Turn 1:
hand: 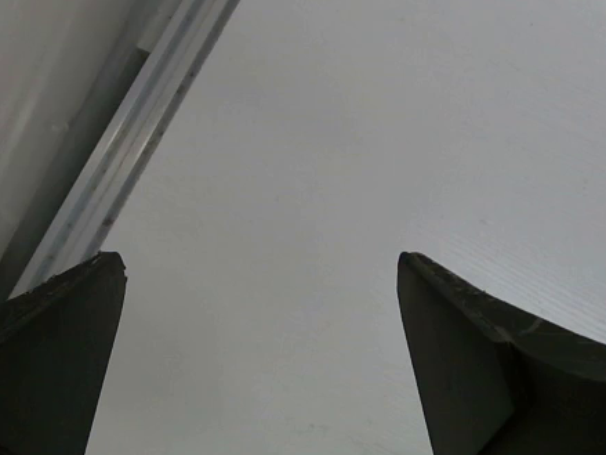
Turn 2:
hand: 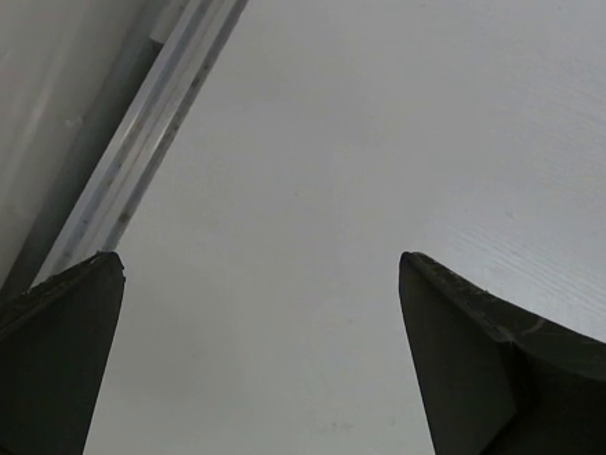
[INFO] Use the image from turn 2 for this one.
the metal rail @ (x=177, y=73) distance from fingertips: 31.7cm
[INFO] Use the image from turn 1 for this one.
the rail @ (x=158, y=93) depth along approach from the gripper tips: 26.7cm
